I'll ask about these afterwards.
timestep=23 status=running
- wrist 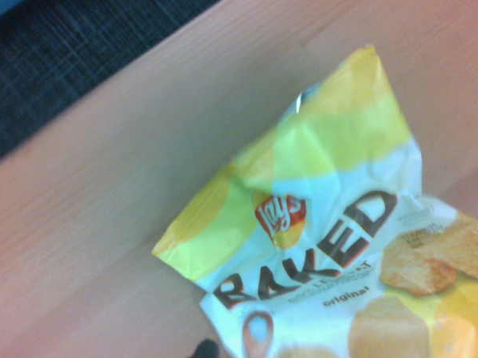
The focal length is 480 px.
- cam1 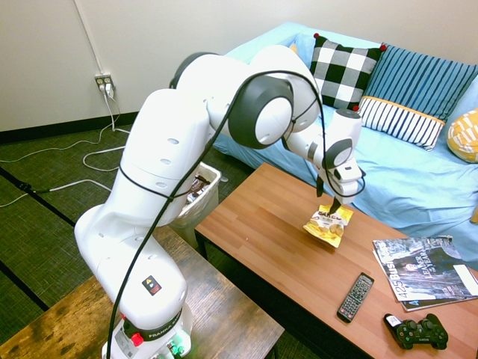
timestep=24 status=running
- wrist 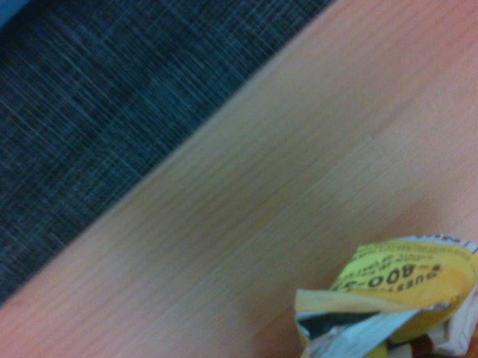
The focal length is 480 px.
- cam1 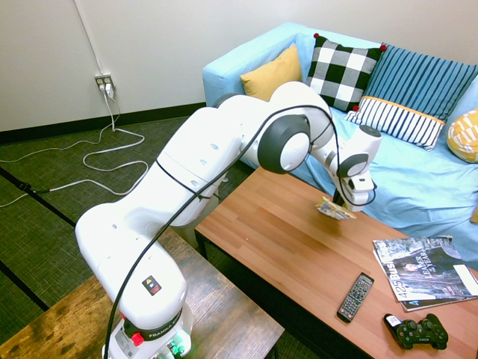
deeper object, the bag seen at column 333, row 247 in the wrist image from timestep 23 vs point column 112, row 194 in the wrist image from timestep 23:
point column 112, row 194 in the wrist image from timestep 23
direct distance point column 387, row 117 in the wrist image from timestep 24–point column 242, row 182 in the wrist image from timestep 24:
5 cm
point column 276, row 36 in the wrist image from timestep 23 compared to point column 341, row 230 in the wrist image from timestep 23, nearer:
point column 341, row 230 in the wrist image from timestep 23
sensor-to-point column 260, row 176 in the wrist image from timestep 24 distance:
16 cm
